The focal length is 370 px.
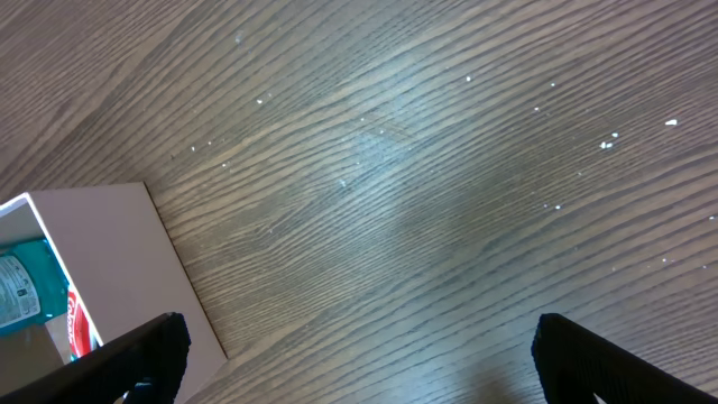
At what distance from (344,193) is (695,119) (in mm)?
252

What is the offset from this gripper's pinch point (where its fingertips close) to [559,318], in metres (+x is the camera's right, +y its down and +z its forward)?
(0.049, -0.007, -0.009)

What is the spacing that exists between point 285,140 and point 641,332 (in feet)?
1.024

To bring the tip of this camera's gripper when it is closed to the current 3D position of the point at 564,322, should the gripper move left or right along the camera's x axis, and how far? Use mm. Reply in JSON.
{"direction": "right", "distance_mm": 48}

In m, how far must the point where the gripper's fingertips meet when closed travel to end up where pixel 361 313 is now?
0.225

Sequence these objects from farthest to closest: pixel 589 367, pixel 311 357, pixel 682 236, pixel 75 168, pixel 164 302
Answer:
1. pixel 75 168
2. pixel 311 357
3. pixel 164 302
4. pixel 682 236
5. pixel 589 367

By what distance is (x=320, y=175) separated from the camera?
30.4 centimetres

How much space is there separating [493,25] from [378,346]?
10.62 inches

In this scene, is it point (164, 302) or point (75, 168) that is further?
point (75, 168)

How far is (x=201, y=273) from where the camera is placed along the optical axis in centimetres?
33.7

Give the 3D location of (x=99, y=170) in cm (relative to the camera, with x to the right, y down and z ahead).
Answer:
(-24.6, -2.9, 34.6)

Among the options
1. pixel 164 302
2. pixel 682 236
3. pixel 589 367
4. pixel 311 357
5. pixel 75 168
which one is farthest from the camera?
pixel 75 168

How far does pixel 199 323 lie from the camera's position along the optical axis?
0.327 meters

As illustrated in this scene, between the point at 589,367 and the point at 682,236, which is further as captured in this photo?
the point at 682,236

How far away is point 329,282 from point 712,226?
283 mm

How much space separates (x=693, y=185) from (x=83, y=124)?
508 millimetres

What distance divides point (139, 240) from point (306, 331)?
16.2 centimetres

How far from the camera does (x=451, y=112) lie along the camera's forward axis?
27.8 cm

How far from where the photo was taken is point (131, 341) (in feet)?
0.246

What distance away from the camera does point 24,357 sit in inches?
13.91

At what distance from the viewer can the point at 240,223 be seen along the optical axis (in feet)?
1.061

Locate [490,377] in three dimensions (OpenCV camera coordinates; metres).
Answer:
(0.110, 0.144, 0.295)

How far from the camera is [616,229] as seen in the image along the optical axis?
0.264 m

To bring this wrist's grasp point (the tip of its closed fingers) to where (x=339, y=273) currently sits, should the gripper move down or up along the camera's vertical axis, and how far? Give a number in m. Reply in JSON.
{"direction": "down", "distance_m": 0.027}

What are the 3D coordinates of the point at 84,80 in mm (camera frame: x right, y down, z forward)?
(-254, -113, 338)

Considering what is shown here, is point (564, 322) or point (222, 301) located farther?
point (222, 301)

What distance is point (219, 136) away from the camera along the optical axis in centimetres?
31.8
